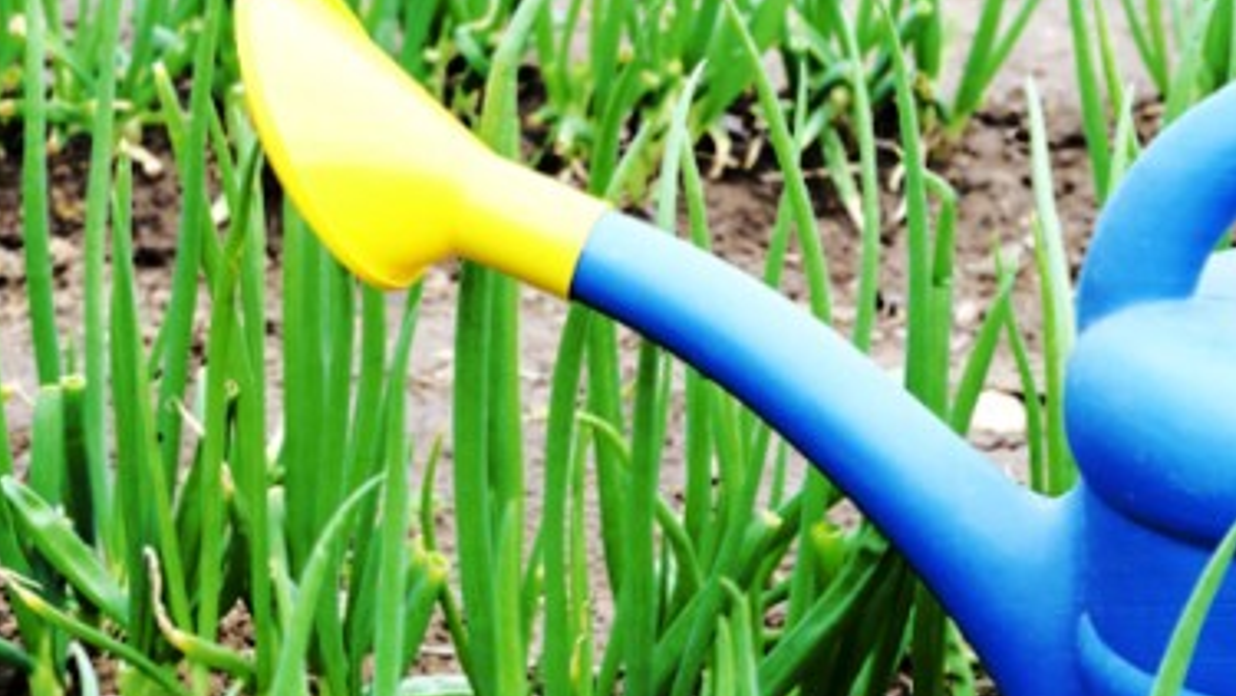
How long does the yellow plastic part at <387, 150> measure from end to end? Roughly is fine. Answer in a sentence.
Taking its longest dimension, the yellow plastic part at <387, 150> measures about 10 cm.

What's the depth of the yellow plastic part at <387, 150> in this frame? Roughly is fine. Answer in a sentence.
The z-distance from the camera to the yellow plastic part at <387, 150> is 123 cm.

